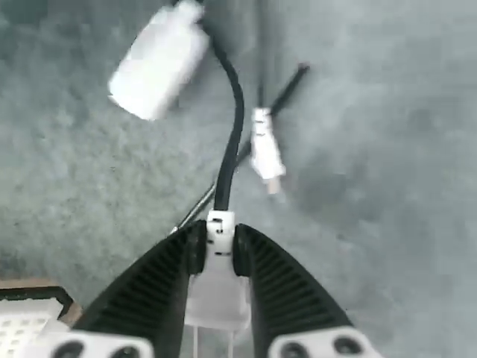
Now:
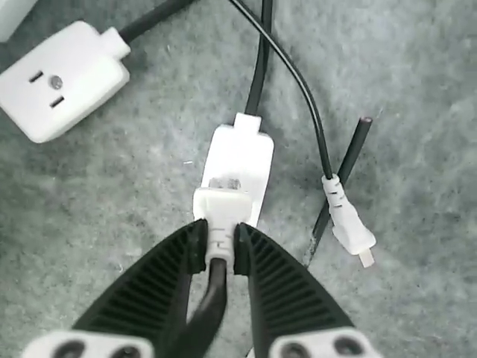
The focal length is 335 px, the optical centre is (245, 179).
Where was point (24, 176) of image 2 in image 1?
out of view
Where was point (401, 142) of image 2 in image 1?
[326, 101]
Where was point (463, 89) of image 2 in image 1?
[383, 76]
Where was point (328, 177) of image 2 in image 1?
[260, 106]
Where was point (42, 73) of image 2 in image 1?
out of view
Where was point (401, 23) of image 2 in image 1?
[353, 3]
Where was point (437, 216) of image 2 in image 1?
[335, 175]
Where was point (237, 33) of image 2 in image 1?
out of view
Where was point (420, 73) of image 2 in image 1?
[356, 50]
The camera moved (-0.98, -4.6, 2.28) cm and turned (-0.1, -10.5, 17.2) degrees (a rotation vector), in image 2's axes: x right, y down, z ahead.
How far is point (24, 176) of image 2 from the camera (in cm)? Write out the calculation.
In image 1: out of view, so can't triangulate
Estimated depth ≈ 16.9 cm
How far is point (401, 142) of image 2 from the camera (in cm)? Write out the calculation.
In image 1: (326, 101)
Lens distortion: small
With the camera's turn undone = (326, 101) rotated by (0.1, 10.5, -17.2) degrees = (365, 65)
Disparity in y = 65 - 142 = -77 px
Pixels from centre = 65 - 179 = -114 px
Depth = (focal length × move down - pixels from centre × move ahead) / disparity = (335 × (-4.6) - (-114) × 2.28) / (-77) = (-1541 - (-259.92)) / (-77) = -1281.08 / (-77) = 16.6 cm
